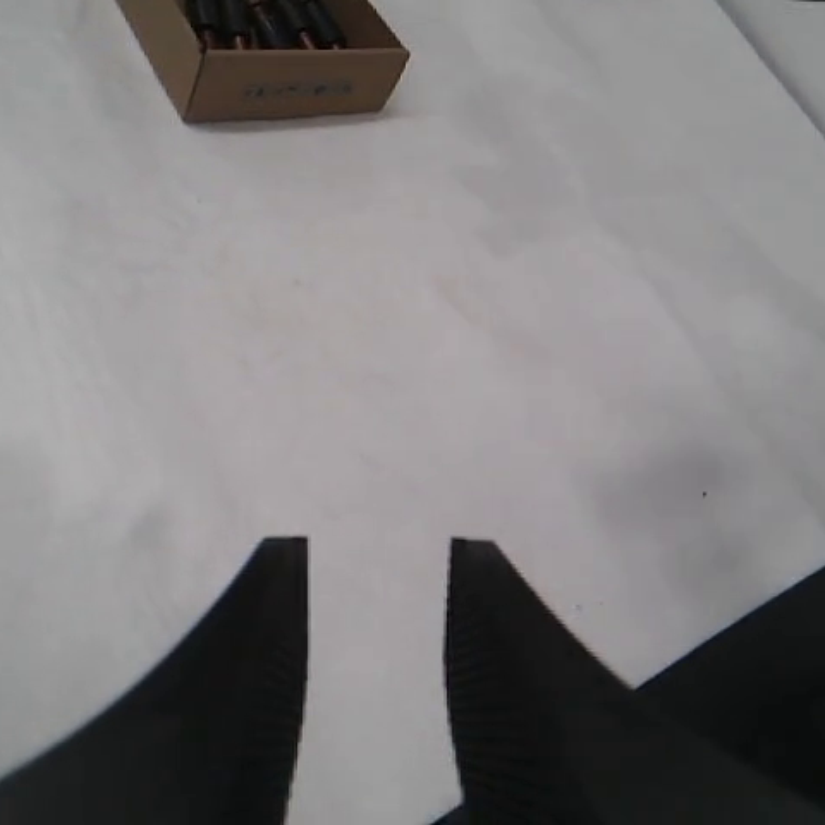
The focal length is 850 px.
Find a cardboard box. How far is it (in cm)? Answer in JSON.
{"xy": [279, 88], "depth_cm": 49.9}
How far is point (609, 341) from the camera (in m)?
0.56
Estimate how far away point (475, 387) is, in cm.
49.7
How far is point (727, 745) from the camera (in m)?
0.42
